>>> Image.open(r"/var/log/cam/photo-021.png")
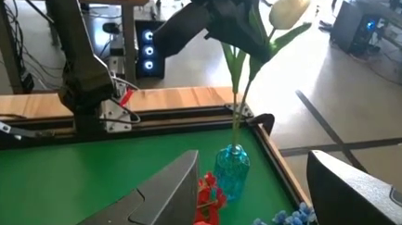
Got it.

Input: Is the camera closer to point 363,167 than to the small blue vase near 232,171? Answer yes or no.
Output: no
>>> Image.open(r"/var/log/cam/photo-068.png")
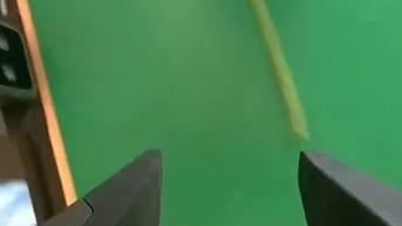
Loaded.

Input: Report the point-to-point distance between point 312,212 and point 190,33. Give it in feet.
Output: Straight line: 0.5 feet.
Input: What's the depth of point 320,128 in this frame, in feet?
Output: 0.7 feet, roughly.
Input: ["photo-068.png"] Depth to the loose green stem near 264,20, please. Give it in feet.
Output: Its depth is about 0.8 feet.
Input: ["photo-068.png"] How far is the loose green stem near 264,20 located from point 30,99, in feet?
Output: Roughly 0.5 feet in a straight line.
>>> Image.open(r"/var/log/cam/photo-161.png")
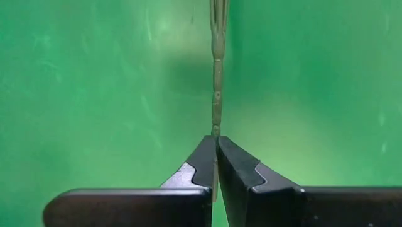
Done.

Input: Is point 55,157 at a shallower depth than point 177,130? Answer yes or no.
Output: no
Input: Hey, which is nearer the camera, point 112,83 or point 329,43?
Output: The closer one is point 329,43.
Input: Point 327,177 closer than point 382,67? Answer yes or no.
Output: no
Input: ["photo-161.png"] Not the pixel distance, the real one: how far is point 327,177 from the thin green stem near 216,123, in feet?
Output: Close to 0.3 feet.
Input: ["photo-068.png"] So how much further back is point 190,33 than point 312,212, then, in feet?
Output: The gap is 0.4 feet.
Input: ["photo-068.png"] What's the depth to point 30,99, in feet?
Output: Somewhere near 0.7 feet.
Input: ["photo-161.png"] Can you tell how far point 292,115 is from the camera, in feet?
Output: About 0.4 feet from the camera.
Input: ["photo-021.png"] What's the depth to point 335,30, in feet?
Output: Looks like 11.5 feet.
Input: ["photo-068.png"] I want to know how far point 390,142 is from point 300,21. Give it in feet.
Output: 0.3 feet
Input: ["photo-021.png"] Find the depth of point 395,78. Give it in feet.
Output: It's about 9.9 feet away.
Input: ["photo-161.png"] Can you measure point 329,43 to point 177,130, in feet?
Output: 0.4 feet
